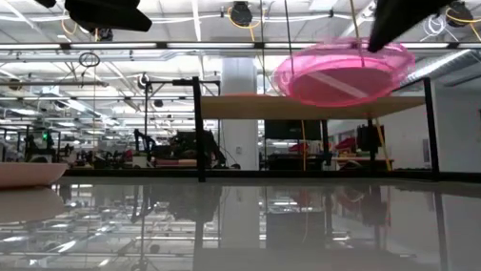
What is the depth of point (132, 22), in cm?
29.6
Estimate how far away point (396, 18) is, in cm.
29.6
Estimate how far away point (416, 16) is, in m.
0.293
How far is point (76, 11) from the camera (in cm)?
32.6
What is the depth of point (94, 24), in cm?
31.0
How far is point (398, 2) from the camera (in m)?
0.288
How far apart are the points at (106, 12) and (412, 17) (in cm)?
29.3
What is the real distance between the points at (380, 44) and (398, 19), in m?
0.026
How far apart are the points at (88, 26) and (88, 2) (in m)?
0.024
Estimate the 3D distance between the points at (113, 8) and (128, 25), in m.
0.024
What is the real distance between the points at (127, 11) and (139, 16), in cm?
1.4
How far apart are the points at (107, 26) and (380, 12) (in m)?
0.272
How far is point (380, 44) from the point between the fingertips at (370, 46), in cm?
0.9
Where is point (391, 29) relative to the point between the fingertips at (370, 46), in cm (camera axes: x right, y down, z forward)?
1.3, -1.3, -1.4
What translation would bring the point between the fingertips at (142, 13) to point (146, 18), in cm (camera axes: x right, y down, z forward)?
-0.2, -0.5, 2.5
